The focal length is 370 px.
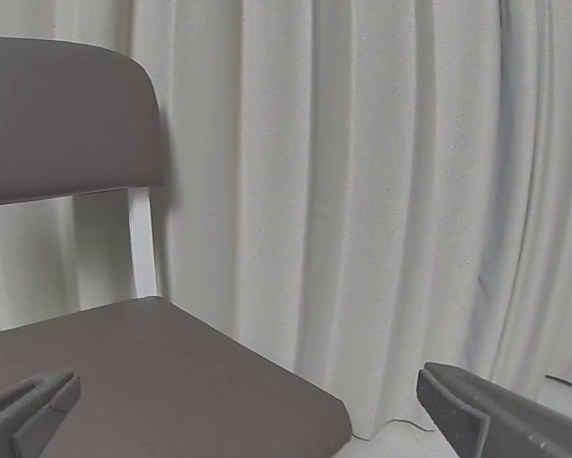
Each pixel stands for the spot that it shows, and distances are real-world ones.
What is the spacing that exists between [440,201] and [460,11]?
0.389m

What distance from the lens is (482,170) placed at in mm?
684

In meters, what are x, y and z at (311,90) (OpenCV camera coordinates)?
(0.045, -0.229, 0.587)

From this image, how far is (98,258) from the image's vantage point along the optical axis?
60.2cm

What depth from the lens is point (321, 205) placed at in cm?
67.8

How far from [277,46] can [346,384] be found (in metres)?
0.726

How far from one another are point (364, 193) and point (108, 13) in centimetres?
58.0

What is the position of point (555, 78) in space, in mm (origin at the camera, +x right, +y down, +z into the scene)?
(620, -319, 694)

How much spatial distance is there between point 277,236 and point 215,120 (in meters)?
0.240

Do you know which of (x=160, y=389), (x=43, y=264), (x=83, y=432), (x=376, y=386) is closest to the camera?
(x=83, y=432)

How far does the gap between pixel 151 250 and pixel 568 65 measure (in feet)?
3.238

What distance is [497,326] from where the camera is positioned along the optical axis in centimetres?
75.9

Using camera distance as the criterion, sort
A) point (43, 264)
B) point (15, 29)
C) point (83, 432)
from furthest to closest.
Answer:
point (43, 264), point (15, 29), point (83, 432)

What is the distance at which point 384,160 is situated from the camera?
682 millimetres

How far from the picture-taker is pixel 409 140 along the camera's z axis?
0.641 m

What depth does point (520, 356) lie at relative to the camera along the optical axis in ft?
2.963

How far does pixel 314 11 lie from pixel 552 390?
1223 millimetres

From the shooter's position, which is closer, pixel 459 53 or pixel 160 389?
pixel 160 389

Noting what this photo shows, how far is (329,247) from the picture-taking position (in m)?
0.737

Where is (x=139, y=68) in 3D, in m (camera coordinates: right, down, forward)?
(-0.211, -0.232, 0.475)

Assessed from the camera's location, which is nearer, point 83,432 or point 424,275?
point 83,432

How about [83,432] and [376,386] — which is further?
[376,386]

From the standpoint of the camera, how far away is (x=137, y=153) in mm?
491
